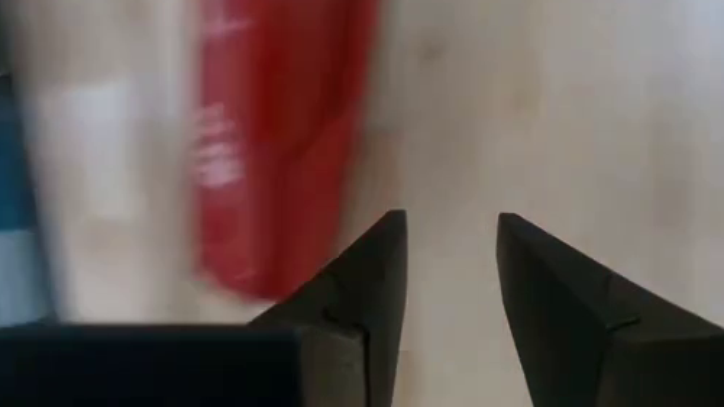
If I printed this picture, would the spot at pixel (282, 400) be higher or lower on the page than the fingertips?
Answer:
lower
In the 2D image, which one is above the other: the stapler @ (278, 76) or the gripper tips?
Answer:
the stapler @ (278, 76)
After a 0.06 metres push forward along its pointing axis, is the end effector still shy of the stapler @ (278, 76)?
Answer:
no
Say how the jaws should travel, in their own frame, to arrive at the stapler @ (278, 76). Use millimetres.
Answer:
left by 48 millimetres; up by 28 millimetres; forward by 36 millimetres
